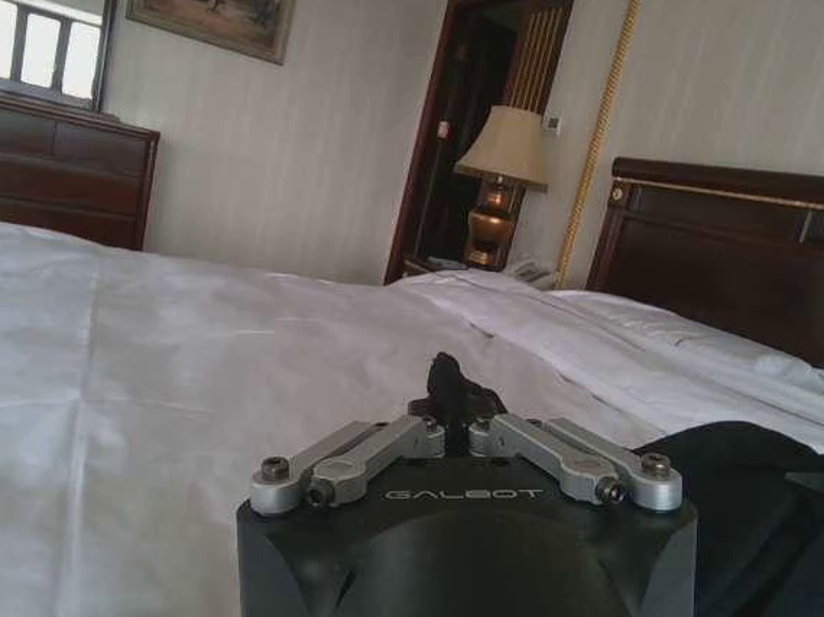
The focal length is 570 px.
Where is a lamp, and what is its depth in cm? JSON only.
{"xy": [505, 155], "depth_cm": 243.5}
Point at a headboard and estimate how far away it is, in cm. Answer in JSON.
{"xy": [762, 256], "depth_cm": 176.5}
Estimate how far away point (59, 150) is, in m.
2.413
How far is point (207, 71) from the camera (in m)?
3.057
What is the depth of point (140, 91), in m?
2.927
